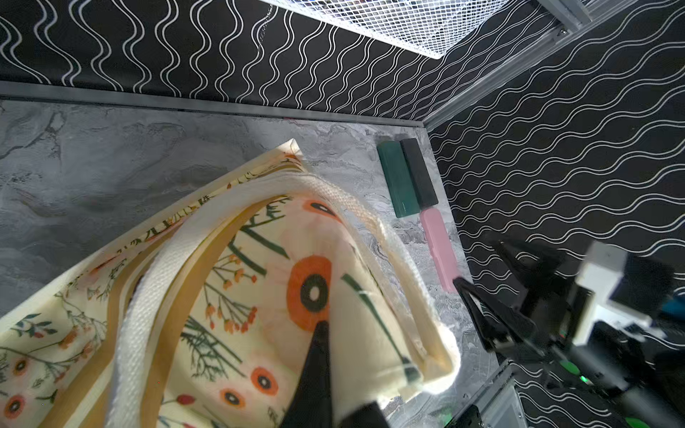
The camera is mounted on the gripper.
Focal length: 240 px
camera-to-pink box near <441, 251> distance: 67 cm
